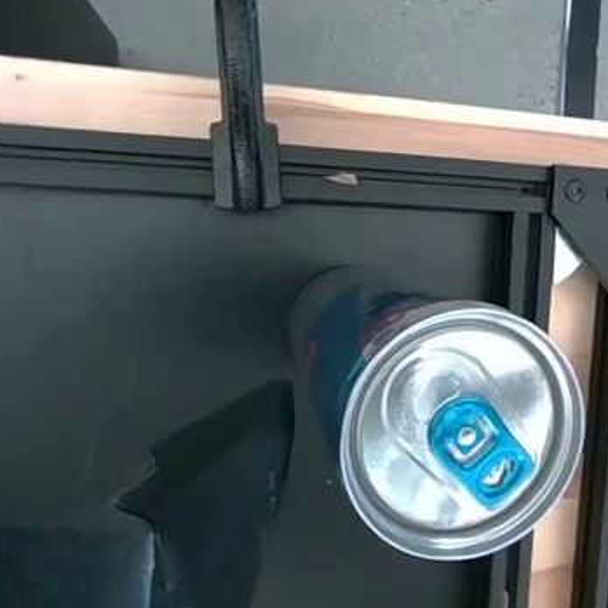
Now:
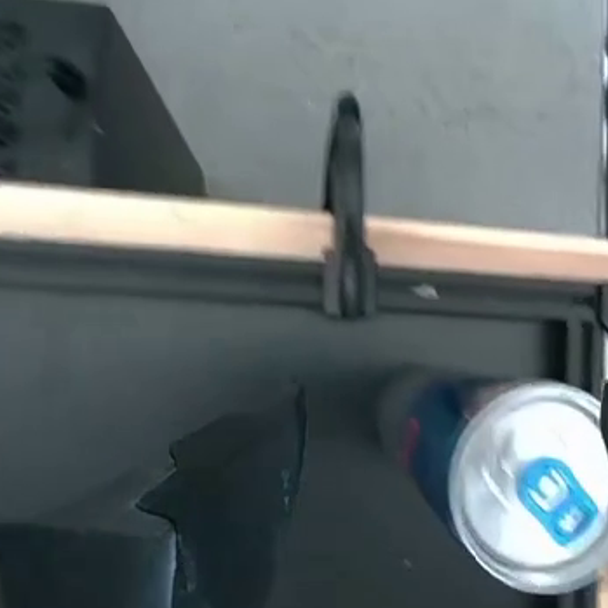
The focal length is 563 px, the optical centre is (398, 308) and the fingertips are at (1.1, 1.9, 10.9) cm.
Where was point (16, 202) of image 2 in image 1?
out of view
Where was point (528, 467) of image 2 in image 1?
[443, 413]
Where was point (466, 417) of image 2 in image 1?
[366, 355]
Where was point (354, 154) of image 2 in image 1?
[240, 0]
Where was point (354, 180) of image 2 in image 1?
[242, 35]
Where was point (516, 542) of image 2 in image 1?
[428, 505]
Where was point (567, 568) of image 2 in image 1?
[492, 528]
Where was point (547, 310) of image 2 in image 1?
[489, 200]
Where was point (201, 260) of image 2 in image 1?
[48, 140]
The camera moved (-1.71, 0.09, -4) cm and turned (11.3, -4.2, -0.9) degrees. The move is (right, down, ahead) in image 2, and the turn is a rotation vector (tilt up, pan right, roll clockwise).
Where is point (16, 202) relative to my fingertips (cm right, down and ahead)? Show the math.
Same point in image 1: out of view, so can't triangulate
Depth ≈ 23.7 cm
Right of the camera ≈ -16.3 cm
Down from the camera ≈ -4.5 cm
Offset = (right, down, depth) - fingertips = (-16.3, -4.5, 23.7) - (1.1, 1.9, 10.9) = (-17.4, -6.4, 12.8) cm
Between the fingers? no
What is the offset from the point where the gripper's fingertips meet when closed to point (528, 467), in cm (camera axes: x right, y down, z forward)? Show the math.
Same point in image 1: (443, 413)
Lens distortion: small
Corrected for the turn = (443, 413) rotated by (-11.3, 4.2, 0.9) degrees = (486, 537)
Parallax in y = 537 - 467 = 70 px
Pixels from centre = 537 - 308 = 229 px
Depth = (focal length × move down - pixels from centre × move ahead) / parallax = (563 × 0.09 - 229 × (-4)) / 70 = (50.67 - (-916)) / 70 = 966.67 / 70 = 13.8 cm
Right of the camera = (x - centre x) × depth / focal length = (528 - 398) × 13.8 / 563 = 3.2 cm
Down from the camera = (y - centre y) × depth / focal length = (467 - 308) × 13.8 / 563 = 3.9 cm
Offset = (right, down, depth) - fingertips = (3.2, 3.9, 13.8) - (1.1, 1.9, 10.9) = (2.1, 2.0, 2.9) cm
Between the fingers? no
